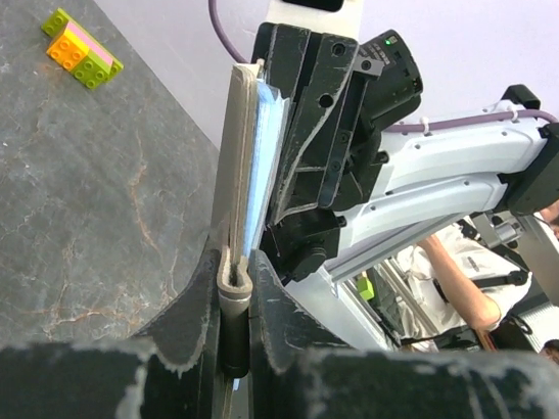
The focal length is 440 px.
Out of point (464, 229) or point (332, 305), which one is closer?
point (332, 305)

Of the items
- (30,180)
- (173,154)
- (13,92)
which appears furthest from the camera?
(173,154)

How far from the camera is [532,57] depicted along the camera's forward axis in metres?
0.714

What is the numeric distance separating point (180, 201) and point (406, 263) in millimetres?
1234

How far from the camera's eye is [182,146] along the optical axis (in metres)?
0.636

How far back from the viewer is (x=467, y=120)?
1.472 ft

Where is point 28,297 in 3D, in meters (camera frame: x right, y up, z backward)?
(-0.172, -0.060, -0.288)

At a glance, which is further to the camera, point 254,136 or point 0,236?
point 0,236

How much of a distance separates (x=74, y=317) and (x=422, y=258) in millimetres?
1565

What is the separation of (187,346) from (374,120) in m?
0.320

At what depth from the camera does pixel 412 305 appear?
140.0cm

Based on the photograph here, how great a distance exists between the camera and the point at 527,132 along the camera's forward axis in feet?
1.466

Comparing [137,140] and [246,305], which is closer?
[246,305]

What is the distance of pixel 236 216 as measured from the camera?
0.367 ft

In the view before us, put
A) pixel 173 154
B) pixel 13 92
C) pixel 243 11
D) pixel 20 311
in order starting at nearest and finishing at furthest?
pixel 20 311
pixel 13 92
pixel 173 154
pixel 243 11

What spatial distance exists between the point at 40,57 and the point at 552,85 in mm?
744

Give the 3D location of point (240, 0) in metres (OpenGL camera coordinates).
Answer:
(-0.062, 0.326, -0.680)

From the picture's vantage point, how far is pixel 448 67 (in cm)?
72.2

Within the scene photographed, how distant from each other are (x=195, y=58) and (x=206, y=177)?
21.4 centimetres

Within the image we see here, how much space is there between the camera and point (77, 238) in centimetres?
35.6

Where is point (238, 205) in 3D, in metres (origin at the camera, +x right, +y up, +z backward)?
(-0.011, 0.001, -0.111)

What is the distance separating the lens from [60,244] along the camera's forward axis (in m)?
0.338

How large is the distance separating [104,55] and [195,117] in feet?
0.876
